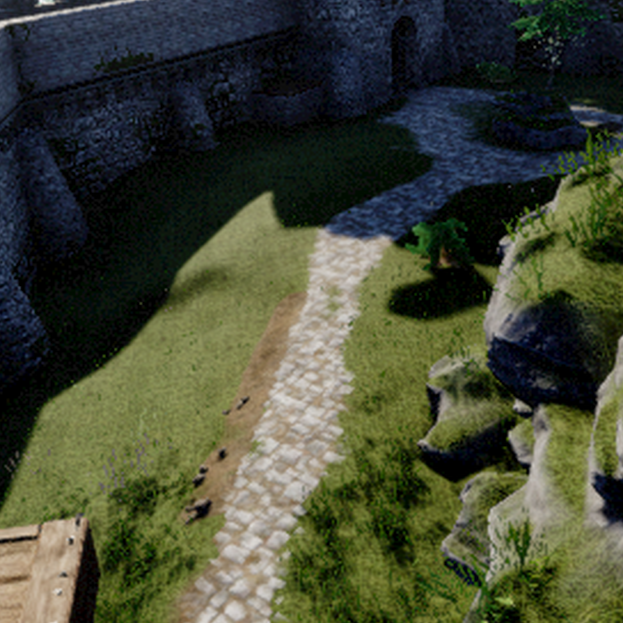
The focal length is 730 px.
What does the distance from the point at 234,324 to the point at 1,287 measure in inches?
262

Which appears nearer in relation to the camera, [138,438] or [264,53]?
[138,438]

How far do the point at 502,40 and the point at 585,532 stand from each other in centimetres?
4358

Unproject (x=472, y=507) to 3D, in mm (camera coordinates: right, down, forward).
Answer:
(2182, 2659, 10435)

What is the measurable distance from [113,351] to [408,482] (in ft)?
37.8

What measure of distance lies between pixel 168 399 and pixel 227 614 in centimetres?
768

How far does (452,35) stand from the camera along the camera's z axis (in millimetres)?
47446

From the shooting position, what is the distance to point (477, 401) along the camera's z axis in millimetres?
14317

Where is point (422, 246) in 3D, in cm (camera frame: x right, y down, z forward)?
(312, -193, 2117)

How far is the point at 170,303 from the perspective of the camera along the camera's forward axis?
75.6 ft

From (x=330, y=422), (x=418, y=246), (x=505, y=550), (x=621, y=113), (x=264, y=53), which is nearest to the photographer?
(x=505, y=550)

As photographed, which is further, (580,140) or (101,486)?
(580,140)

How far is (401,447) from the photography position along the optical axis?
1422 cm

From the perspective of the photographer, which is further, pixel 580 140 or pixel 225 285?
pixel 580 140

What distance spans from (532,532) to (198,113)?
27.7 metres

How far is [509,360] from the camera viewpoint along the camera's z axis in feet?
34.0

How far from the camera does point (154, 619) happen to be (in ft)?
37.6

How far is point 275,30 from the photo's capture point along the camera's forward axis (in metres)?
35.8

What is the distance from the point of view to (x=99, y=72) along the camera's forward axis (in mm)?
28262

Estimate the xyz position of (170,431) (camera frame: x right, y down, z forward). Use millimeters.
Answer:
(-3262, 2700, 16740)

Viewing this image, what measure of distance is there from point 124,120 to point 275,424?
65.7 ft

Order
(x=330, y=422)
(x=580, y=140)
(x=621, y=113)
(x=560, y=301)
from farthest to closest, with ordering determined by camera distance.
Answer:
(x=621, y=113) → (x=580, y=140) → (x=330, y=422) → (x=560, y=301)

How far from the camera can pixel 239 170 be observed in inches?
1197
